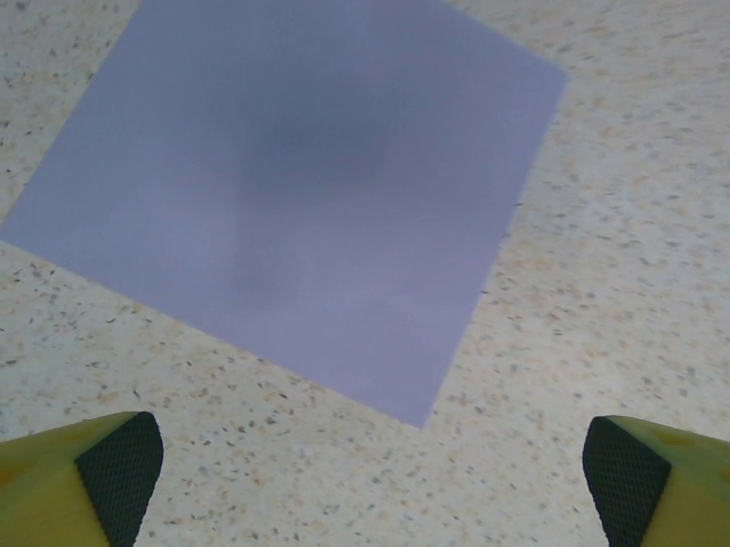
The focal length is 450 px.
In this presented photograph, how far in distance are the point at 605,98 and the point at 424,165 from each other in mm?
109

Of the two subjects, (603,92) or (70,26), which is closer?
(70,26)

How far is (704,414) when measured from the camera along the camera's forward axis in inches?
8.89

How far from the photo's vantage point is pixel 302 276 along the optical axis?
19.9 cm

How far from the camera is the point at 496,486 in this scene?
0.203 meters

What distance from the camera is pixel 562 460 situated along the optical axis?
21.0 centimetres

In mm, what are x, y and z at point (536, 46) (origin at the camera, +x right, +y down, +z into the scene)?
(90, -119, 231)

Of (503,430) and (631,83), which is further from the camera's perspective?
(631,83)

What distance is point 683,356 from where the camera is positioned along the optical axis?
227 millimetres

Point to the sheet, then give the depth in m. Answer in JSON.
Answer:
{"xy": [297, 194], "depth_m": 0.202}

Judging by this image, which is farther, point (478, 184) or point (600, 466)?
point (478, 184)

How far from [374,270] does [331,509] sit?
0.348ft

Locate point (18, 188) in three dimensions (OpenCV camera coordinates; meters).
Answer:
(-0.144, -0.035, 0.183)

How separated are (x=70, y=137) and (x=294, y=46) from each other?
108 mm

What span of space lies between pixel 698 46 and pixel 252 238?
0.268 meters

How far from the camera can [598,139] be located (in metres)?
0.232

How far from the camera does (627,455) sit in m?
0.078

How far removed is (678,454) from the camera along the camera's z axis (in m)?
0.070
